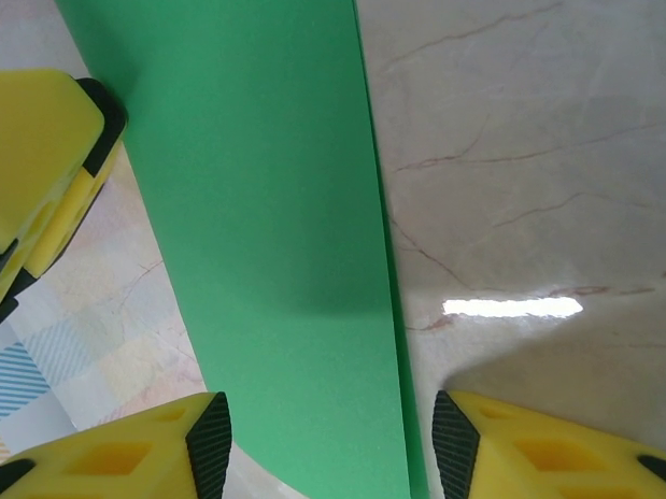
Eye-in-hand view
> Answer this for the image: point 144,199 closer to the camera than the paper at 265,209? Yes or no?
no
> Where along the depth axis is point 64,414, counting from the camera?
~63.6 cm
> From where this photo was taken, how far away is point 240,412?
~16.9 cm
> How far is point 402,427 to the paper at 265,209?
~6.4 cm
